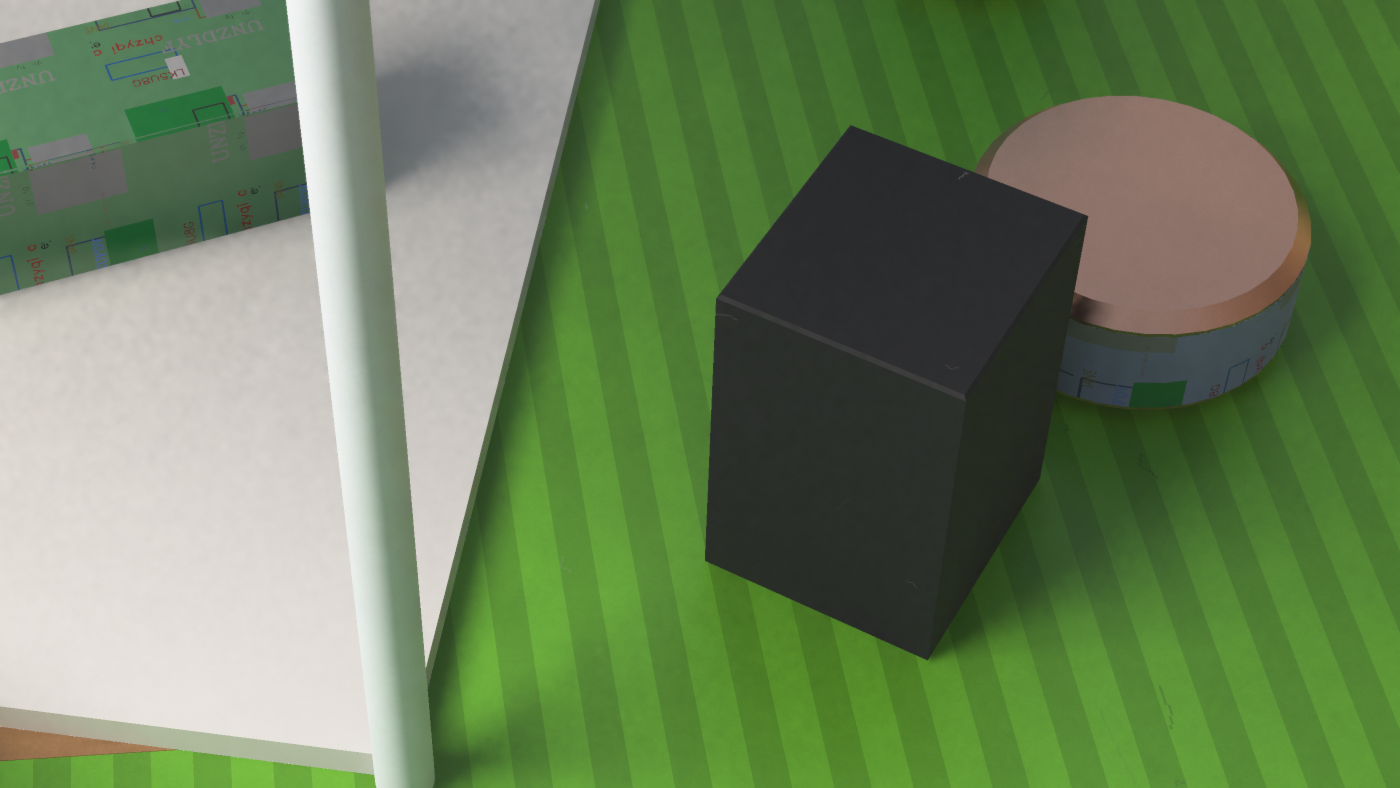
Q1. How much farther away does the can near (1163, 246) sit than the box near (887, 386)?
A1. 9.9 centimetres

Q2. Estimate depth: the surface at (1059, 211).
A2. 57.9 centimetres

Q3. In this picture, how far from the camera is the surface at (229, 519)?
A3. 62.0 centimetres

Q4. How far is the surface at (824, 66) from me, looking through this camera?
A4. 74.6 centimetres

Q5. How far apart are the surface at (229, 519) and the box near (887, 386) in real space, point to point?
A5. 16.6 centimetres

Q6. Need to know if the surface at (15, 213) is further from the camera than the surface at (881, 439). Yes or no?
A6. yes

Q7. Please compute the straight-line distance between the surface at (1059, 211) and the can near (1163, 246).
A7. 8.0 centimetres

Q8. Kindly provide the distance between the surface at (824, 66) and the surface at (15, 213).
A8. 22.8 centimetres

